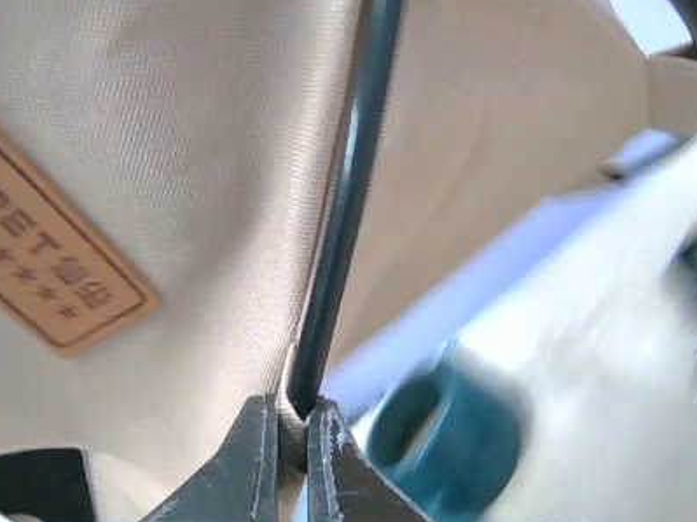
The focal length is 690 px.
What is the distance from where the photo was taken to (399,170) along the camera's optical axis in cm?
17.2

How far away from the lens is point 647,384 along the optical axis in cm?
52.7

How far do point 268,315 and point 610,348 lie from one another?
0.493 metres

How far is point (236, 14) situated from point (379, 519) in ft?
0.367

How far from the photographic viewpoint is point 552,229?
78.6 cm

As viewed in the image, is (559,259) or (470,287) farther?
(470,287)

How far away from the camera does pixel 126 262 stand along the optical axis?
176 mm

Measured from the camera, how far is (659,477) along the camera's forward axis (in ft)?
1.523

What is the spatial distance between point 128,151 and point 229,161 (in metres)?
0.025

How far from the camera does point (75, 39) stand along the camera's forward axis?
152 mm

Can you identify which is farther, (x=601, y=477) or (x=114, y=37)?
(x=601, y=477)

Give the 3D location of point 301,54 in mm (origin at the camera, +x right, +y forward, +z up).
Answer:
(-10, 148, 43)

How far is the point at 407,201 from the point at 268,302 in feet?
0.155

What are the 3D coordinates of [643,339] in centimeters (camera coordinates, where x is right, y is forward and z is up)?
(23.6, 56.2, -6.4)

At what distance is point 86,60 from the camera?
15.4 cm

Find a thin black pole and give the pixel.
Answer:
[355,166]

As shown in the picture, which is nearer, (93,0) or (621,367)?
(93,0)

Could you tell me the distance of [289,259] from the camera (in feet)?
0.497
